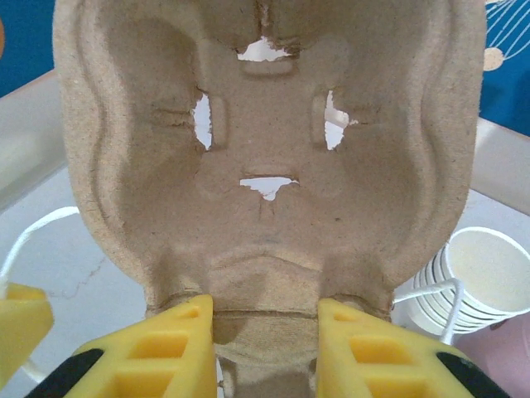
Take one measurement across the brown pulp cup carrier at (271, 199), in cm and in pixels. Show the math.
Physical size ~ 10.2 cm
Endpoints: (76, 199), (466, 199)
Size in pixels = 466 - 76 = 390 px
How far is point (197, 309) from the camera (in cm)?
8.2
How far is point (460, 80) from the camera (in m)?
0.077
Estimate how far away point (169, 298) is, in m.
0.096
